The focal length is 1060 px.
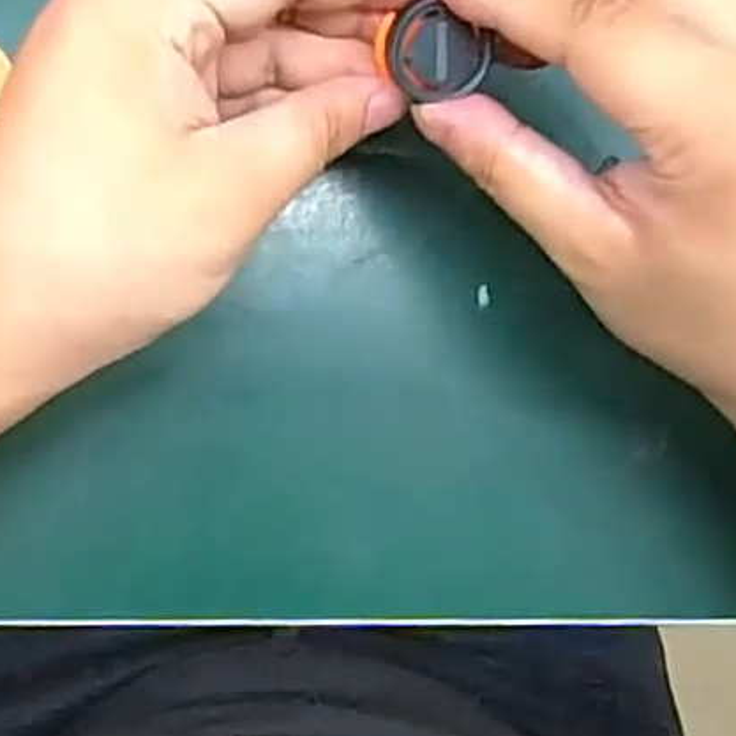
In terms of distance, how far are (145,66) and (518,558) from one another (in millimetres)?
202

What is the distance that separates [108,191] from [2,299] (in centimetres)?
3.4

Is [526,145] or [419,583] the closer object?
[526,145]

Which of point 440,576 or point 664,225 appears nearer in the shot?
point 664,225

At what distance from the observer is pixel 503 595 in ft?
1.13

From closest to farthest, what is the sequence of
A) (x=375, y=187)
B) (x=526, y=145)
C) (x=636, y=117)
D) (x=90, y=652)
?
(x=636, y=117) → (x=526, y=145) → (x=375, y=187) → (x=90, y=652)

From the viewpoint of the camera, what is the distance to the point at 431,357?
339mm

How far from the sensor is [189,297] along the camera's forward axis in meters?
0.24

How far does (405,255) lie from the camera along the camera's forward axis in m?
0.33

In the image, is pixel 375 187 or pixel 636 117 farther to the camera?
pixel 375 187

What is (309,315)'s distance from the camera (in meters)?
0.33

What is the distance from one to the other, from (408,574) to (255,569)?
1.92 inches

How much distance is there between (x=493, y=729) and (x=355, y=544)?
141 mm

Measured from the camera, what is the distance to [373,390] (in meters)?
0.34

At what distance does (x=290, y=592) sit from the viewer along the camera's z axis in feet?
1.10

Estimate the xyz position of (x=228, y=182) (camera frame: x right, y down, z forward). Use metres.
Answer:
(-0.031, -0.042, 0.234)

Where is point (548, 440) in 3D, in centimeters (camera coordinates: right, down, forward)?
(5.8, 2.3, 34.7)

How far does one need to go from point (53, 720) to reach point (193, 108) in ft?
0.98

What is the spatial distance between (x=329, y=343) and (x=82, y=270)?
0.388 ft

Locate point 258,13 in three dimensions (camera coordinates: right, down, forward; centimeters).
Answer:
(-2.4, -8.0, 23.2)

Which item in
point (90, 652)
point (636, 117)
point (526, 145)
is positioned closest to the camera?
point (636, 117)

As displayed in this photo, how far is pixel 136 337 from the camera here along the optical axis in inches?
9.42

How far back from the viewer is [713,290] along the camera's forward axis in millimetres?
244
